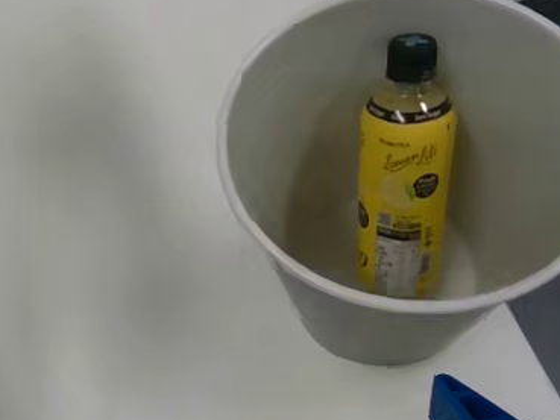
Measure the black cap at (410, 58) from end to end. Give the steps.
Actual span ≈ 3.0 cm
Edge pixels: (387, 58), (436, 58)
Span in pixels = 436 - 387 = 49 px
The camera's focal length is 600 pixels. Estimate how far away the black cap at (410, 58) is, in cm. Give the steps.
Distance from the camera = focal length · actual span / span in pixels = 600 · 3.0 / 49 = 36.7 cm
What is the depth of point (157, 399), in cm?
51.5
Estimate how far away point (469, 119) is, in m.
0.425
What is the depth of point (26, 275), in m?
0.591
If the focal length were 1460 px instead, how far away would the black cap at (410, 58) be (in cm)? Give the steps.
Distance from the camera = focal length · actual span / span in pixels = 1460 · 3.0 / 49 = 89.4 cm
